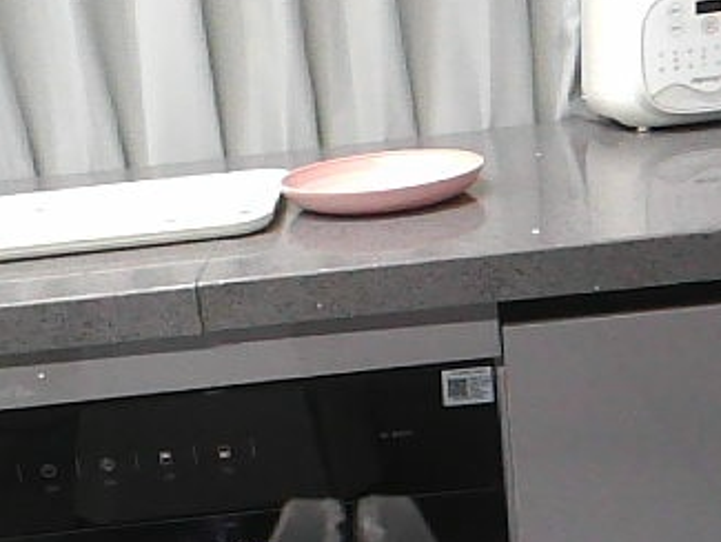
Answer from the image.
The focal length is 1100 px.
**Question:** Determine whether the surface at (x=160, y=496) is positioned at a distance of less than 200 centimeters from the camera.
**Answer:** Yes.

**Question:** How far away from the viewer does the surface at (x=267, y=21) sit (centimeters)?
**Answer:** Maybe 142.1 centimeters.

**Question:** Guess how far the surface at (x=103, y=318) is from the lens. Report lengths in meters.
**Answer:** 0.835 meters.

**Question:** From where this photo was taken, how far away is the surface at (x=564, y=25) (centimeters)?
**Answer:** Looks like 141.7 centimeters.

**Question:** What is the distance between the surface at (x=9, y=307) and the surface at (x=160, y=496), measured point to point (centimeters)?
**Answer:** Just about 19.7 centimeters.

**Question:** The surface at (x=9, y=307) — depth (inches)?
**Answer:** Depth: 32.8 inches.

